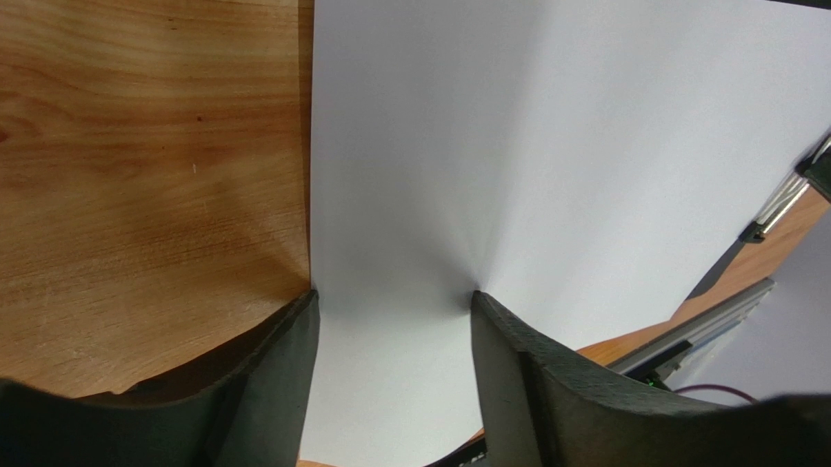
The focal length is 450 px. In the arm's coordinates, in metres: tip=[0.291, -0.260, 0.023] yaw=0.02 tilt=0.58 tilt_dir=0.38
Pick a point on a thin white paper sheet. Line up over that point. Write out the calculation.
Thin white paper sheet: pixel (529, 149)
Spot straight below the gripper: (376, 282)
Offset right in the image ≈ 0.057 m
Offset up in the image ≈ 0.039 m
Image right, in the arm's axes = (cos(yaw), sin(yaw)) = (cos(0.02), sin(0.02)) = (1.000, 0.020)
Image up, in the arm's axes = (-sin(yaw), cos(yaw)) = (-0.020, 1.000)
Move = offset right * image right + offset up * image up = 0.057 * (1.000, 0.020) + 0.039 * (-0.020, 1.000) = (0.056, 0.040) m
New position = tip + move = (0.291, -0.260) + (0.056, 0.040) = (0.347, -0.220) m
Distance to move = sqrt(0.056^2 + 0.040^2) = 0.069 m
Lined up already (within 0.02 m)? 0.069 >= 0.02, so no
